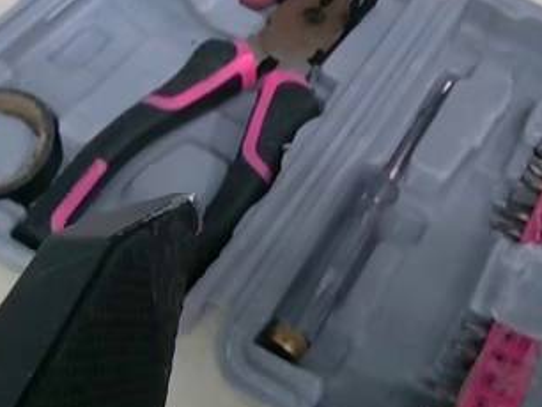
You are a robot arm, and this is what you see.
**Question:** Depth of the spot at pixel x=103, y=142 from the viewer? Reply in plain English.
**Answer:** I'd say 23.2cm.

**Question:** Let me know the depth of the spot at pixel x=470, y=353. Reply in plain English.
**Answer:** Looks like 20.6cm.

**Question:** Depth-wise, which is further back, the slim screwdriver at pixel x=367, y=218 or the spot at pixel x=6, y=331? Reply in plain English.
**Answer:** Looks like the slim screwdriver at pixel x=367, y=218.

